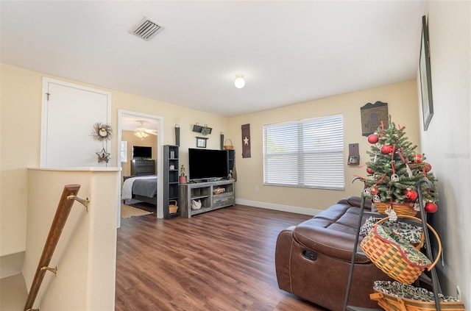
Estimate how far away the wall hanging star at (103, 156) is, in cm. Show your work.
Edges: (103, 147), (103, 163)
Physical size: about 26.7 cm
Size in pixels = 163 - 147 = 16 px
Focal length: about 200 px
Distance from the camera = focal length * physical size / size in pixels = 200 * 26.7 / 16 = 333.8 cm
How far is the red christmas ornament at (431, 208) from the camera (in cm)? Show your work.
Edges: (424, 207), (437, 207)
Physical size: about 6.7 cm
Size in pixels = 437 - 424 = 13 px
Distance from the camera = focal length * physical size / size in pixels = 200 * 6.7 / 13 = 103.1 cm
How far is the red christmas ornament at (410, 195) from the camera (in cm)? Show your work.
Edges: (404, 194), (417, 194)
Physical size: about 6.6 cm
Size in pixels = 417 - 404 = 13 px
Distance from the camera = focal length * physical size / size in pixels = 200 * 6.6 / 13 = 101.5 cm
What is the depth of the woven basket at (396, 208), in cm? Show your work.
Edges: (376, 209), (417, 211)
Physical size: about 21.7 cm
Size in pixels = sqrt((417 - 376)^2 + (211 - 209)^2) = 41 px
Distance from the camera = focal length * physical size / size in pixels = 200 * 21.7 / 41 = 105.9 cm
